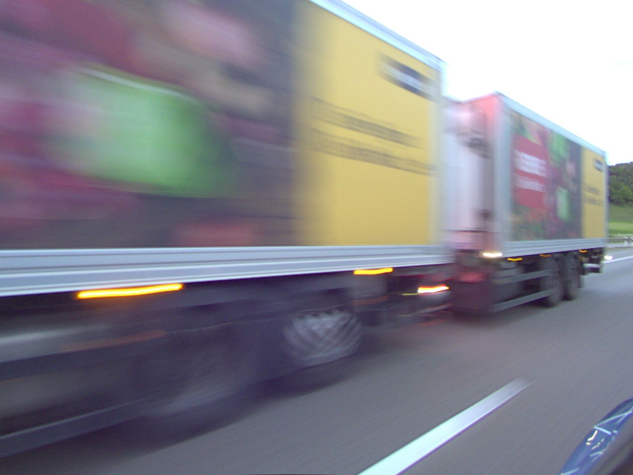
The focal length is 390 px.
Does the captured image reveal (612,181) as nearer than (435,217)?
No

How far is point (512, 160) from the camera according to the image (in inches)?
263

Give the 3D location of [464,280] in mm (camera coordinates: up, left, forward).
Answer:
(-717, -2553, 7007)

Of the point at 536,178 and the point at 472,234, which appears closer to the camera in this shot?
the point at 472,234

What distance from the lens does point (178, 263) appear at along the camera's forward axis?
2575mm

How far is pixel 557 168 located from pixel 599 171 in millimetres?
3438

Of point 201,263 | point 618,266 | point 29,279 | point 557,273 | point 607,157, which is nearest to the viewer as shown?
point 29,279

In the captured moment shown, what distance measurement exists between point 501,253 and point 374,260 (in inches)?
133

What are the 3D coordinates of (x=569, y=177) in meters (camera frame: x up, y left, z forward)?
(1.24, -5.43, 8.82)

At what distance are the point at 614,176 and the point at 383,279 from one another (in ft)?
32.2

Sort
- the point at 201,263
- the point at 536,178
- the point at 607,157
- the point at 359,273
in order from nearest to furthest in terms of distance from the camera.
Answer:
the point at 201,263
the point at 359,273
the point at 536,178
the point at 607,157

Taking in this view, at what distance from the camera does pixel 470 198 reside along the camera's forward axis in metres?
6.96

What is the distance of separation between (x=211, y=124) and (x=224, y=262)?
0.99m

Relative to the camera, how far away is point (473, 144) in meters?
6.88

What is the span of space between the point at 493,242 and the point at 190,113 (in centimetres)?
549

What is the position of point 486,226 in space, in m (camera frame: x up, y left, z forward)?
(0.17, -2.80, 6.73)

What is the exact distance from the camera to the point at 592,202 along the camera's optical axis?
10.2 meters

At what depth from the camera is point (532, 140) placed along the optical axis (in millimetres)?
7401

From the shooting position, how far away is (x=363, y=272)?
4.71 metres

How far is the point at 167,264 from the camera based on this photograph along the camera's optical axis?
253cm

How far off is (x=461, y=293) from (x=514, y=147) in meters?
2.52

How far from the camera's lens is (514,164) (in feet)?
22.2

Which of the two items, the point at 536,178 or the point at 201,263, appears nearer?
the point at 201,263
